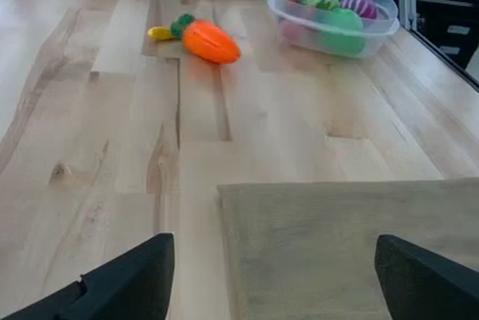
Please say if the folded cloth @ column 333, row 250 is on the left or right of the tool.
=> right
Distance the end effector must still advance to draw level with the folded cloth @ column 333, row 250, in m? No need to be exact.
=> About 0.11 m.
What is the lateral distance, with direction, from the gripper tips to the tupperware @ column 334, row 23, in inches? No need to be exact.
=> Just about 4 in to the right.
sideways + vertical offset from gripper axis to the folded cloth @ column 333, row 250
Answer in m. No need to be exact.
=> Shift 0.05 m to the right and 0.06 m down.
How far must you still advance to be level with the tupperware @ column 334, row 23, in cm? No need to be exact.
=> Around 41 cm to go.
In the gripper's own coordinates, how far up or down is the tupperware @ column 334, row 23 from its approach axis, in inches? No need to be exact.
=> In the end effector's frame, the vertical correction needed to align with the tupperware @ column 334, row 23 is 3 in up.
